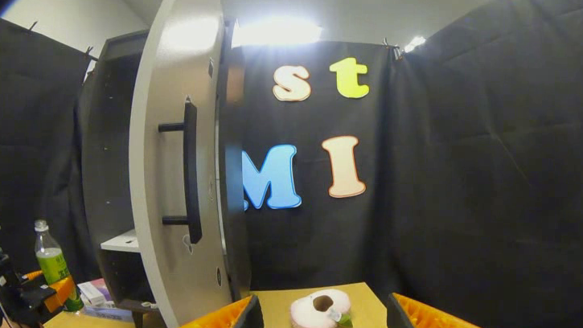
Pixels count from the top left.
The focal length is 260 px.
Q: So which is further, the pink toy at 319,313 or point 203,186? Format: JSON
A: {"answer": "pink toy at 319,313"}
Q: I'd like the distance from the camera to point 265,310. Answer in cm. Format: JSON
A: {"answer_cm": 75.4}
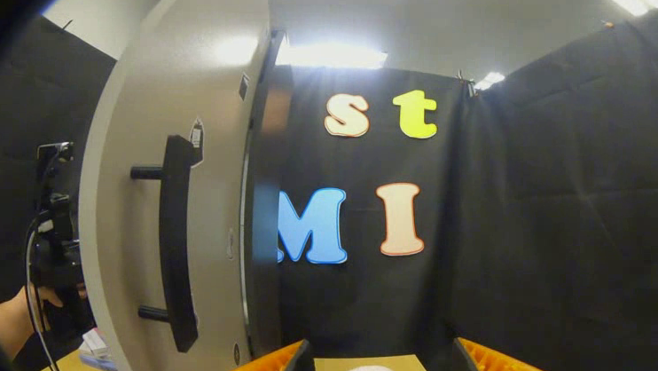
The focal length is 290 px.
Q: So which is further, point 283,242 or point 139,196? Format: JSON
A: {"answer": "point 283,242"}
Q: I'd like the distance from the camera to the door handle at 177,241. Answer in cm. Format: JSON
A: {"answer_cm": 14.5}
